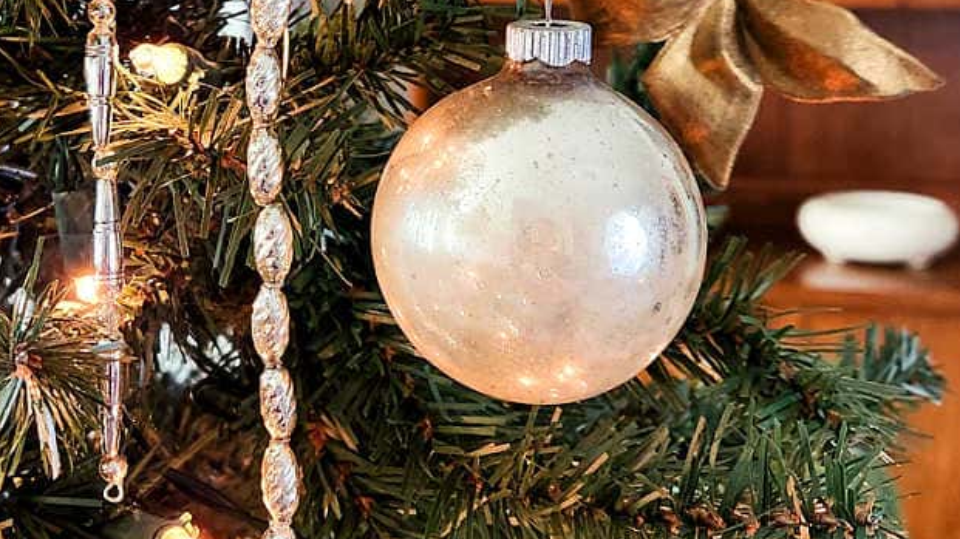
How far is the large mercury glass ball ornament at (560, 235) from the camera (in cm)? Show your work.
Endpoints: (538, 19), (538, 405)
Physical size ≈ 9.3 cm
Size in the image = 405 − 19 = 386 px
Focal length ≈ 1660 px
Distance = focal length × physical size / size in the image = 1660 × 9.3 / 386 = 40.0 cm
